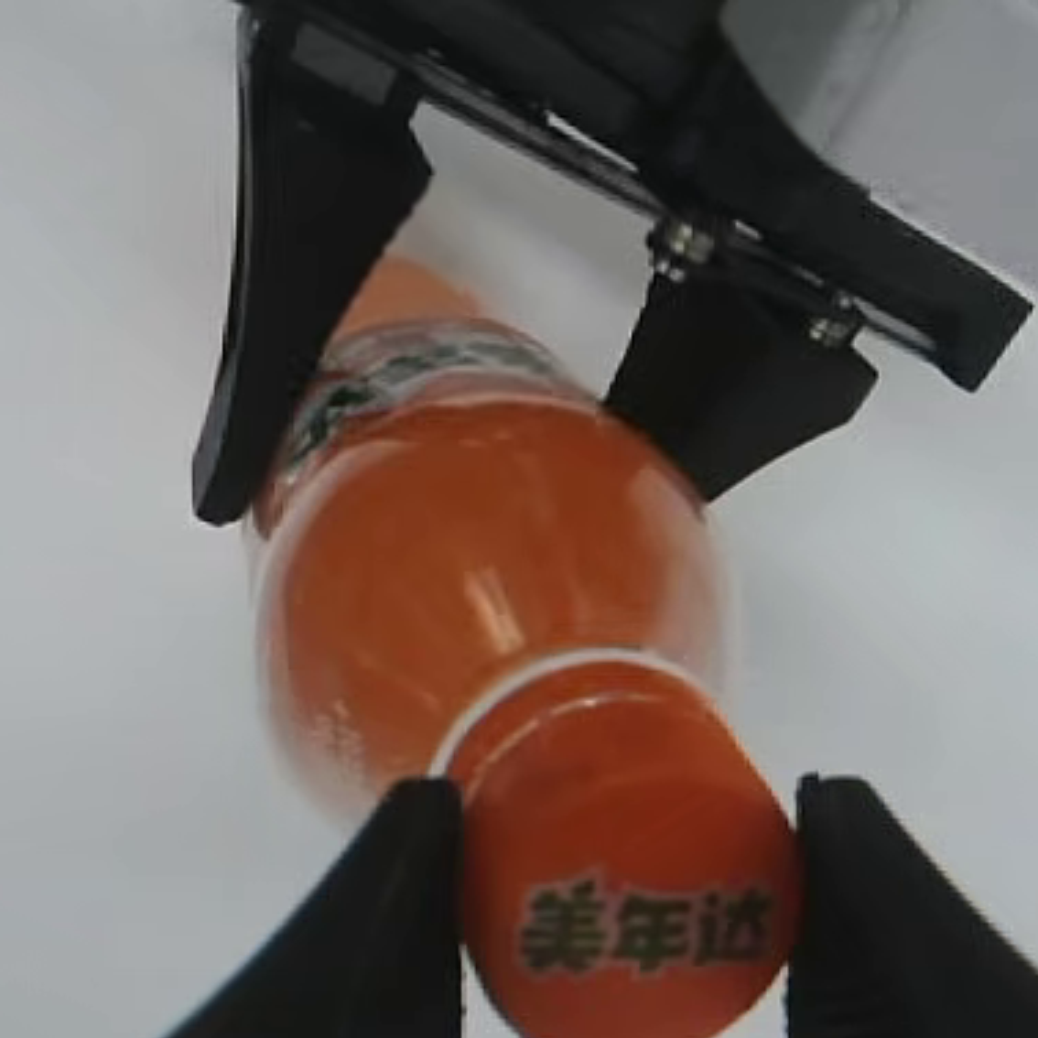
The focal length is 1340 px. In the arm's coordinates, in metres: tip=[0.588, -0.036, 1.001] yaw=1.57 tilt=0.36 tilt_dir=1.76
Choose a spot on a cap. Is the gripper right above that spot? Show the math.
Cap: at (627, 918)
Spot straight below the gripper: (633, 892)
Error right in the image ≈ -0.004 m
Error up in the image ≈ 0.005 m
Image right, in the arm's axes = (cos(yaw), sin(yaw)) = (cos(1.57), sin(1.57)) = (0.001, 1.000)
Image up, in the arm's axes = (-sin(yaw), cos(yaw)) = (-1.000, 0.001)
Move = error right × image right + error up × image up = -0.004 × (0.001, 1.000) + 0.005 × (-1.000, 0.001) = (-0.005, -0.004) m
New position = tip + move = (0.588, -0.036) + (-0.005, -0.004) = (0.583, -0.040) m
Distance to move = √((-0.005)² + (-0.004)²) = 0.006 m
Lined up (within 0.02 m)? 0.006 < 0.02, so yes
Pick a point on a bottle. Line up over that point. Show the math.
Bottle: at (465, 580)
Spot straight below the gripper: (633, 892)
Error right in the image ≈ -0.004 m
Error up in the image ≈ 0.018 m
Image right, in the arm's axes = (cos(yaw), sin(yaw)) = (cos(1.57), sin(1.57)) = (0.001, 1.000)
Image up, in the arm's axes = (-sin(yaw), cos(yaw)) = (-1.000, 0.001)
Move = error right × image right + error up × image up = -0.004 × (0.001, 1.000) + 0.018 × (-1.000, 0.001) = (-0.018, -0.004) m
New position = tip + move = (0.588, -0.036) + (-0.018, -0.004) = (0.570, -0.040) m
Distance to move = √((-0.018)² + (-0.004)²) = 0.018 m
Already lined up (within 0.02 m)? 0.018 < 0.02, so yes
